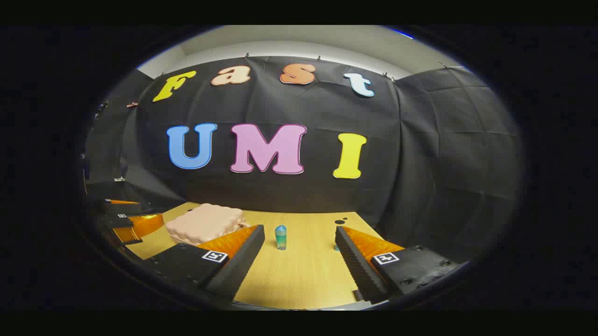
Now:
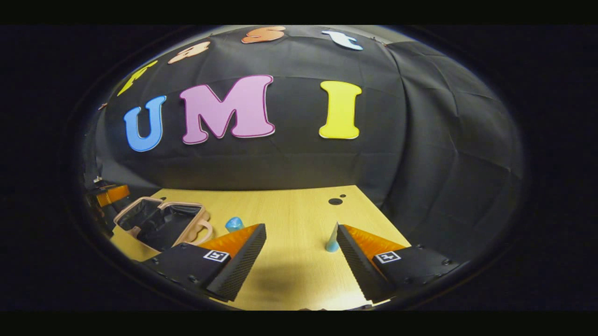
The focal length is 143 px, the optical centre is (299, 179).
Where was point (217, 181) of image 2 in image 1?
[249, 201]
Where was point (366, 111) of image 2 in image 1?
[367, 156]
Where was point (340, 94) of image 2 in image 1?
[351, 144]
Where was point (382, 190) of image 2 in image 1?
[376, 216]
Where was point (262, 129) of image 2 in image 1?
[295, 169]
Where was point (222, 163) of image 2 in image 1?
[257, 188]
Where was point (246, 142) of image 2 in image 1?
[280, 176]
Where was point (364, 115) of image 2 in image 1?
[366, 159]
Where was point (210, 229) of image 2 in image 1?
hidden
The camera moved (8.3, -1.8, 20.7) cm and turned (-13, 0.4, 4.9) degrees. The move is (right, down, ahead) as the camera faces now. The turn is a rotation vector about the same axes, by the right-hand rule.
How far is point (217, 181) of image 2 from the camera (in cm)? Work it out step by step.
In image 1: (249, 201)
Lens distortion: too large to triangulate
Depth by eye ~ 54.9 cm
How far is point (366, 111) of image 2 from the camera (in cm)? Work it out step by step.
In image 1: (367, 156)
Lens distortion: too large to triangulate
Depth by eye ~ 44.0 cm
